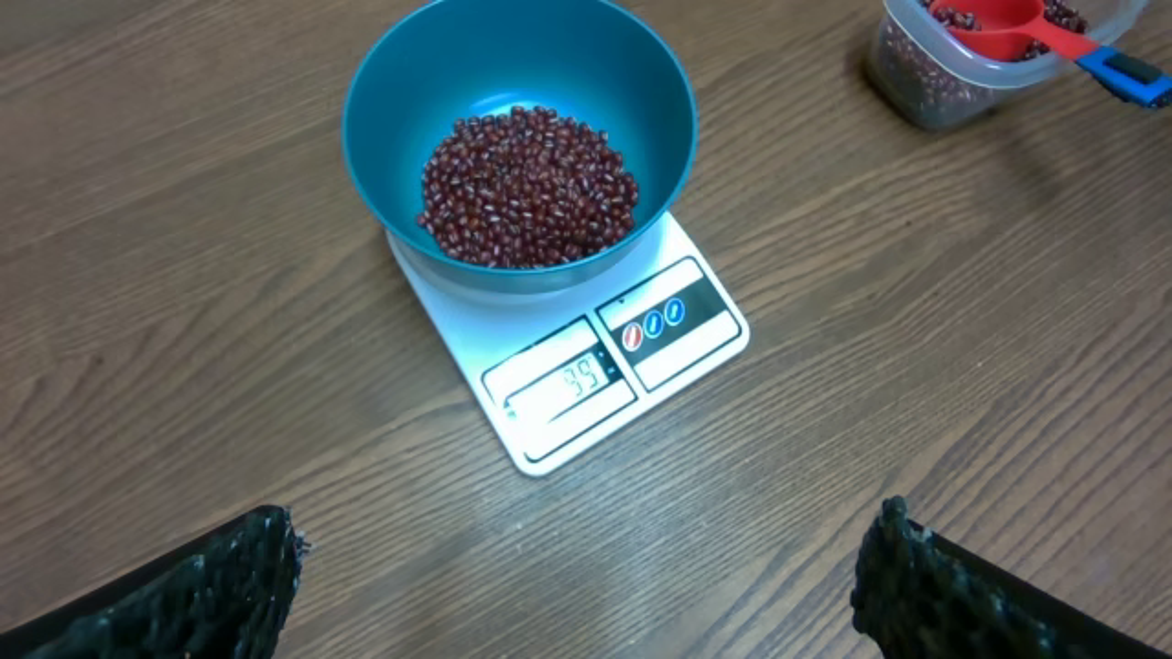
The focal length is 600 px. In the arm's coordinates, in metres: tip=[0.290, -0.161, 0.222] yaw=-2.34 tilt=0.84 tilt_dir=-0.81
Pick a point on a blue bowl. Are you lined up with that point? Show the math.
Blue bowl: at (473, 57)
Where the gripper would land, going straight down: (565, 562)
Error right in the picture ≈ -0.058 m
Error up in the picture ≈ 0.263 m
Picture right, in the arm's axes = (cos(yaw), sin(yaw)) = (cos(-2.34), sin(-2.34)) = (-0.696, -0.718)
Picture up, in the arm's axes = (-sin(yaw), cos(yaw)) = (0.718, -0.696)
Move = error right × picture right + error up × picture up = -0.058 × (-0.696, -0.718) + 0.263 × (0.718, -0.696) = (0.229, -0.141) m
Goal = tip + move = (0.290, -0.161) + (0.229, -0.141) = (0.519, -0.302) m
Distance to move = √(0.229² + (-0.141)²) = 0.269 m
Lined up (within 0.02 m)? 0.269 ≥ 0.02, so no
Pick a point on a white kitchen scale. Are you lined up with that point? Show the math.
White kitchen scale: at (575, 356)
Where the gripper would land, going straight down: (565, 562)
Error right in the picture ≈ 0.003 m
Error up in the picture ≈ 0.106 m
Picture right, in the arm's axes = (cos(yaw), sin(yaw)) = (cos(-2.34), sin(-2.34)) = (-0.696, -0.718)
Picture up, in the arm's axes = (-sin(yaw), cos(yaw)) = (0.718, -0.696)
Move = error right × picture right + error up × picture up = 0.003 × (-0.696, -0.718) + 0.106 × (0.718, -0.696) = (0.074, -0.076) m
Goal = tip + move = (0.290, -0.161) + (0.074, -0.076) = (0.364, -0.237) m
Distance to move = √(0.074² + (-0.076)²) = 0.106 m
Lined up (within 0.02 m)? 0.106 ≥ 0.02, so no
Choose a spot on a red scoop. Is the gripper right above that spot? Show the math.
Red scoop: at (1022, 28)
Where the gripper would land, going straight down: (565, 562)
Error right in the picture ≈ 0.272 m
Error up in the picture ≈ 0.303 m
Picture right, in the arm's axes = (cos(yaw), sin(yaw)) = (cos(-2.34), sin(-2.34)) = (-0.696, -0.718)
Picture up, in the arm's axes = (-sin(yaw), cos(yaw)) = (0.718, -0.696)
Move = error right × picture right + error up × picture up = 0.272 × (-0.696, -0.718) + 0.303 × (0.718, -0.696) = (0.028, -0.406) m
Goal = tip + move = (0.290, -0.161) + (0.028, -0.406) = (0.318, -0.567) m
Distance to move = √(0.028² + (-0.406)²) = 0.407 m
Lined up (within 0.02 m)? 0.407 ≥ 0.02, so no
